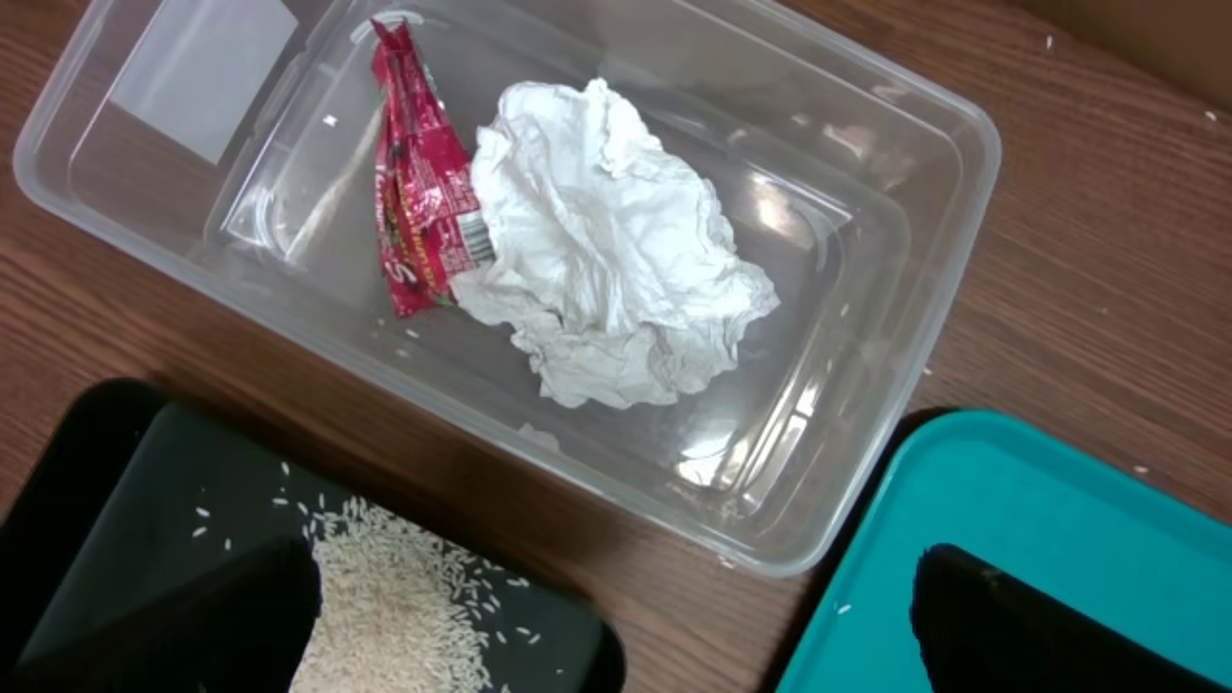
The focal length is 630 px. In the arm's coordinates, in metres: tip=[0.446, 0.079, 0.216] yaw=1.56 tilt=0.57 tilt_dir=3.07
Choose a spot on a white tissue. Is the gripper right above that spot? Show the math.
White tissue: at (618, 282)
Spot straight below the gripper: (599, 467)
Gap right in the image: about 0.007 m
Gap up in the image: about 0.086 m
Image right, in the arm's axes = (cos(yaw), sin(yaw)) = (cos(1.56), sin(1.56)) = (0.011, 1.000)
Image up, in the arm's axes = (-sin(yaw), cos(yaw)) = (-1.000, 0.011)
Move = gap right * image right + gap up * image up = 0.007 * (0.011, 1.000) + 0.086 * (-1.000, 0.011) = (-0.086, 0.008) m
Target = tip + move = (0.446, 0.079) + (-0.086, 0.008) = (0.360, 0.087) m
Length of the move = sqrt((-0.086)^2 + 0.008^2) = 0.086 m
Lined up (within 0.02 m)? 0.086 >= 0.02, so no
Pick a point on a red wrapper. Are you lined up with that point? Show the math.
Red wrapper: at (430, 220)
Spot straight below the gripper: (599, 467)
Gap right in the image: about -0.082 m
Gap up in the image: about 0.116 m
Image right, in the arm's axes = (cos(yaw), sin(yaw)) = (cos(1.56), sin(1.56)) = (0.011, 1.000)
Image up, in the arm's axes = (-sin(yaw), cos(yaw)) = (-1.000, 0.011)
Move = gap right * image right + gap up * image up = -0.082 * (0.011, 1.000) + 0.116 * (-1.000, 0.011) = (-0.117, -0.081) m
Target = tip + move = (0.446, 0.079) + (-0.117, -0.081) = (0.329, -0.002) m
Length of the move = sqrt((-0.117)^2 + (-0.081)^2) = 0.142 m
Lined up (within 0.02 m)? 0.142 >= 0.02, so no
